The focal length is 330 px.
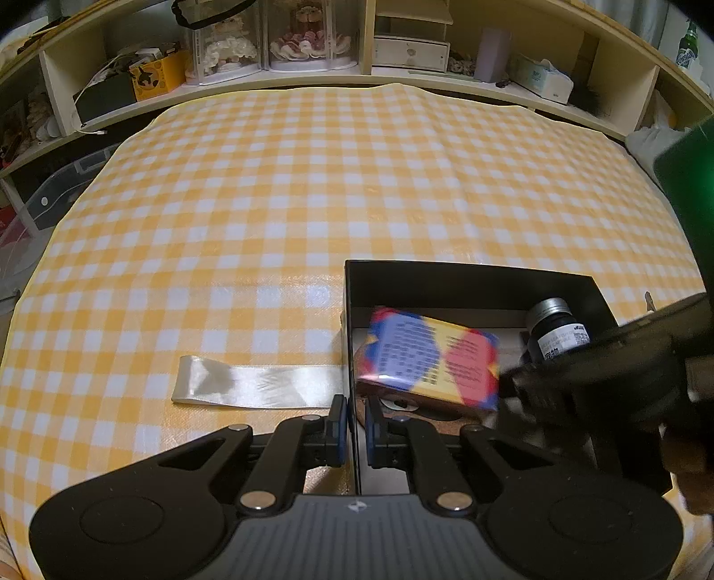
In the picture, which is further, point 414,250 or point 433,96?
point 433,96

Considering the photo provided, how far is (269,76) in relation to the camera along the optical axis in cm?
50.2

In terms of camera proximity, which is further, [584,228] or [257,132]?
[257,132]

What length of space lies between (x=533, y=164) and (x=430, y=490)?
1.673 feet

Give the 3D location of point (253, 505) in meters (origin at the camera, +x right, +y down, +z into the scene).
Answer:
(-0.020, 0.036, 0.057)

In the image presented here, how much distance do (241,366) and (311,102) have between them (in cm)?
44.7

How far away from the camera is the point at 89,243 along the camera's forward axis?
0.269 metres

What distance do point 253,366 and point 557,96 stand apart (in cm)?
85.5

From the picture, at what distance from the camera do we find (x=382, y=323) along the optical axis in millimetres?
207

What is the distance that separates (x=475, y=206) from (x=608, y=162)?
43.0 centimetres

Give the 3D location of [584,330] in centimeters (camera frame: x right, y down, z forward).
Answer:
(16.7, 0.4, 20.2)

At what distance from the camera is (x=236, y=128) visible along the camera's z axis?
1.297 ft

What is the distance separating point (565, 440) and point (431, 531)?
0.210 metres

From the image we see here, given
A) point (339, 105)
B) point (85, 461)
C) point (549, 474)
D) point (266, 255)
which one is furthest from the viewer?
point (339, 105)

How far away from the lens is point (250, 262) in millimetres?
274

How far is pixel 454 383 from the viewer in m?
0.193

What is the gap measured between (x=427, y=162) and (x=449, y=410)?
0.314 meters

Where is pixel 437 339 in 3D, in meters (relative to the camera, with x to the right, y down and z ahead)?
(0.052, 0.009, 0.207)

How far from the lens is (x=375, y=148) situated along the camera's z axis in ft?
1.256

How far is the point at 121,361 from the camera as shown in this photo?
0.211m

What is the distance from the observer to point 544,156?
42.4cm

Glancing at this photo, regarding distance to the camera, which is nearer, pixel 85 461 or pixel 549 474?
pixel 549 474

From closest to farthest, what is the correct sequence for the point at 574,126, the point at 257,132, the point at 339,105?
the point at 257,132
the point at 339,105
the point at 574,126
